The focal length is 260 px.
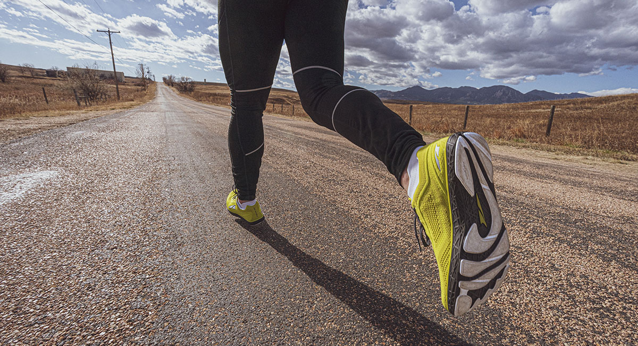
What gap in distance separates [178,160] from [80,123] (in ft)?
16.9

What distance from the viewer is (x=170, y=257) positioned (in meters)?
1.14

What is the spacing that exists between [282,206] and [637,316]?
5.21ft

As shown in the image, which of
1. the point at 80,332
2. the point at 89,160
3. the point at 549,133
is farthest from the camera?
the point at 549,133

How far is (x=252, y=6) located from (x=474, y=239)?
49.0 inches

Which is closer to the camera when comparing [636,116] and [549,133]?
[549,133]

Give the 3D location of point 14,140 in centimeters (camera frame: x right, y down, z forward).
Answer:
(-390, -41, 330)

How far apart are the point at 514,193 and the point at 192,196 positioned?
250cm

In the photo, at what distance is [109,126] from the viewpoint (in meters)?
5.38

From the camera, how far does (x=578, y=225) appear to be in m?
1.49

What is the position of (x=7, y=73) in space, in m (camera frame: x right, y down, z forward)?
(-58.47, -18.62, 48.41)

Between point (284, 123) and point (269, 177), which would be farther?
point (284, 123)

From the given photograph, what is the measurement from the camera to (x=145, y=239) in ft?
4.14

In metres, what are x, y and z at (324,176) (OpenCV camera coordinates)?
(0.05, 0.04, 2.41)

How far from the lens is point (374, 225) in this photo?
1.49m

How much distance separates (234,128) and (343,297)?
1.04m

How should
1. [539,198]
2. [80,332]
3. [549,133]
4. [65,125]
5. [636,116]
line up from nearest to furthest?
[80,332], [539,198], [65,125], [549,133], [636,116]

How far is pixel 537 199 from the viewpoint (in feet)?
6.40

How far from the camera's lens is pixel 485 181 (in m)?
0.76

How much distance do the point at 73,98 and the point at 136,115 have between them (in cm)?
2165

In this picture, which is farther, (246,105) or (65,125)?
(65,125)

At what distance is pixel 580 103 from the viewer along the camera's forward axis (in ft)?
108

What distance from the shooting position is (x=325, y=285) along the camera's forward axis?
3.30ft
